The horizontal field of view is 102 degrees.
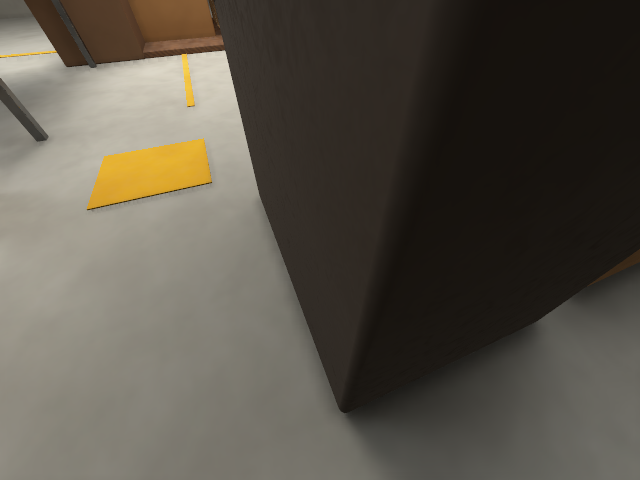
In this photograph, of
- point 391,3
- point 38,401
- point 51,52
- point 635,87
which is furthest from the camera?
point 51,52

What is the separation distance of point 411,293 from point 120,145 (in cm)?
179.4

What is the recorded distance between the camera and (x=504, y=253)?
214 millimetres

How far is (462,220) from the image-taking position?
148 millimetres

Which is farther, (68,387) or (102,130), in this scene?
(102,130)

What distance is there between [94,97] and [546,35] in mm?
2743

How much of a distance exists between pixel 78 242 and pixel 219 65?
7.400 feet

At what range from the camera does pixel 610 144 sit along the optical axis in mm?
149

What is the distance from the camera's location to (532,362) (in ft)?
2.12

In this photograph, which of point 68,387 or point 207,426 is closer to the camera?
point 207,426

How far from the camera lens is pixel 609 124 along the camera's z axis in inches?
5.27

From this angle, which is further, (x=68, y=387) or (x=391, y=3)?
(x=68, y=387)

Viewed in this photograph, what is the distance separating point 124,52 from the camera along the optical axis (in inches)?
99.90

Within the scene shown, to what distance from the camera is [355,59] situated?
0.12m

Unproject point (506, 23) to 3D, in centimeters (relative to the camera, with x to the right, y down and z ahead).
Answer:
(5.4, -6.3, 7.5)

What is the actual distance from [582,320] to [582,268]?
0.50 m

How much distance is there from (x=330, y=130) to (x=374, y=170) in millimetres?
59

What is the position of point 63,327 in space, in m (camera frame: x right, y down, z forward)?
(-0.724, 0.247, 0.725)

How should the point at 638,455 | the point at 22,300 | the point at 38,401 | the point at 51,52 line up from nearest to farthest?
the point at 638,455 → the point at 38,401 → the point at 22,300 → the point at 51,52

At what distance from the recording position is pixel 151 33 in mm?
2849

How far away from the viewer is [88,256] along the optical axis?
89.7 cm

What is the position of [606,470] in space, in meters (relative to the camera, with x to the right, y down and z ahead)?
(0.571, 0.459, 0.511)

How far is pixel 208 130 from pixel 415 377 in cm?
162.1
